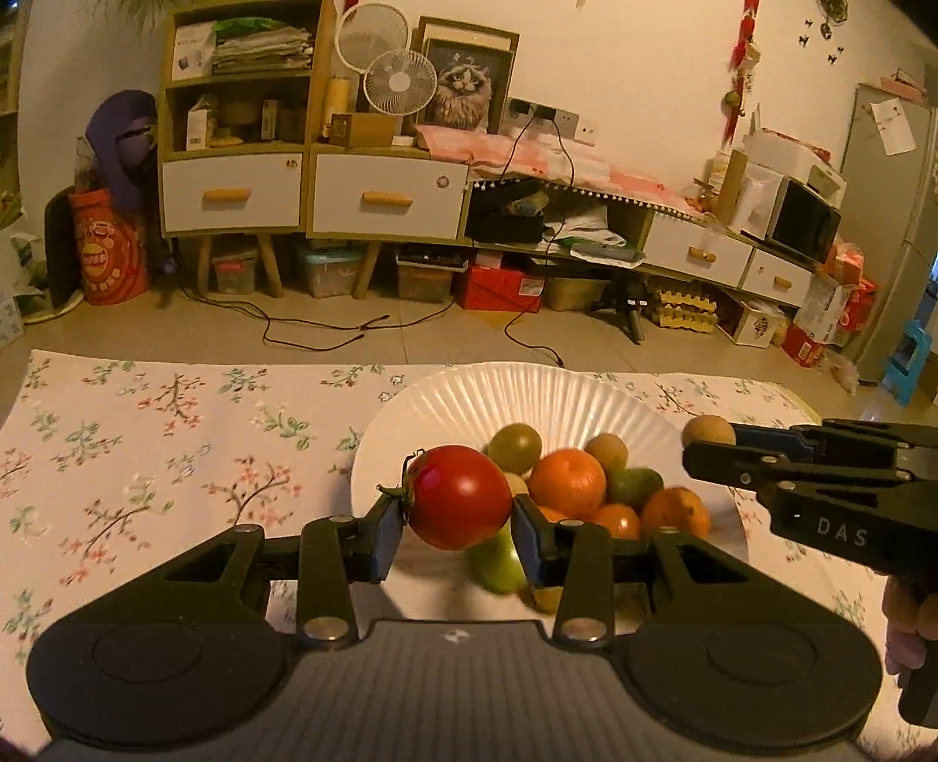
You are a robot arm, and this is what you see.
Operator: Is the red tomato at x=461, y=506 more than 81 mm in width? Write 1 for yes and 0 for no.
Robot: 0
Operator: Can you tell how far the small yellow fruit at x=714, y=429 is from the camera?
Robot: 179 mm.
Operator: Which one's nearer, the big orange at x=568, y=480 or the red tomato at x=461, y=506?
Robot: The red tomato.
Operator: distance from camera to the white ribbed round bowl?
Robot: 251 mm.
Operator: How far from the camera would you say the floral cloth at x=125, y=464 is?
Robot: 205 mm.
